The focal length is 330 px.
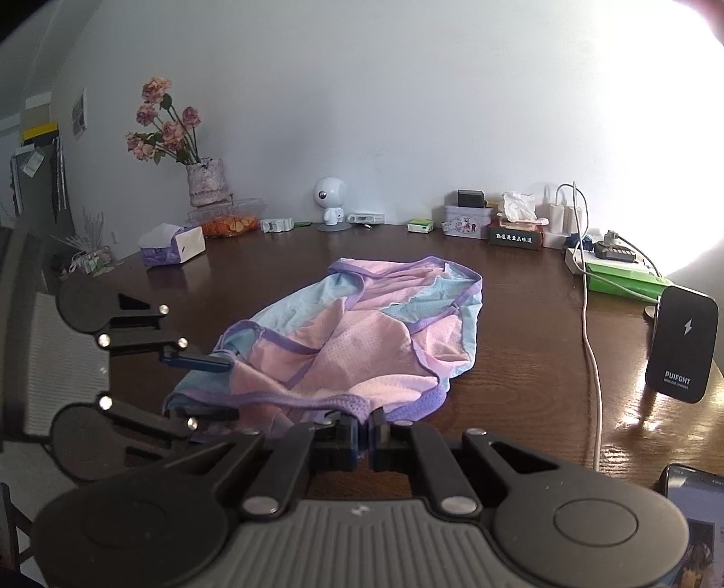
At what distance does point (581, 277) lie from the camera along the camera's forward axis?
0.447m

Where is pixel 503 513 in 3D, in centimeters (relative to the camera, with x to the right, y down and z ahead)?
(2.7, 3.4, 5.2)

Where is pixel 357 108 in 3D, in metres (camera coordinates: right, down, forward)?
(-0.006, -0.554, 0.716)

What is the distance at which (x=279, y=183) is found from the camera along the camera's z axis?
0.934 metres

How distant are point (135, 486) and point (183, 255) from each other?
76.1 cm

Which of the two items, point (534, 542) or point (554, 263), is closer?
point (534, 542)

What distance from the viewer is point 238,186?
1011mm

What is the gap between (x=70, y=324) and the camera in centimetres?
14.3

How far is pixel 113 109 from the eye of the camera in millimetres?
1249

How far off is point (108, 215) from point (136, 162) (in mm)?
649

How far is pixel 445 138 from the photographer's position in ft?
2.164

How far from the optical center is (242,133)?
0.907 metres

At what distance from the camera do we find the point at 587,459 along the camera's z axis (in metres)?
0.182

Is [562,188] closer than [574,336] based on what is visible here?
No

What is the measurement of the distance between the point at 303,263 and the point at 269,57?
0.722 metres

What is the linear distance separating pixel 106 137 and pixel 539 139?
2268mm

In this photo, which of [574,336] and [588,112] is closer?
[574,336]

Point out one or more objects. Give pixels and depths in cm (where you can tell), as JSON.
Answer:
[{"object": "table", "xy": [520, 326], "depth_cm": 34.2}, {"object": "tissue box", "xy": [174, 246], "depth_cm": 66.7}, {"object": "charger", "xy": [683, 343]}, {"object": "flowers", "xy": [165, 120], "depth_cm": 85.2}, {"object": "wall", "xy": [385, 113], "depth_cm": 69.1}, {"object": "garment", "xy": [362, 343], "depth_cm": 21.7}]
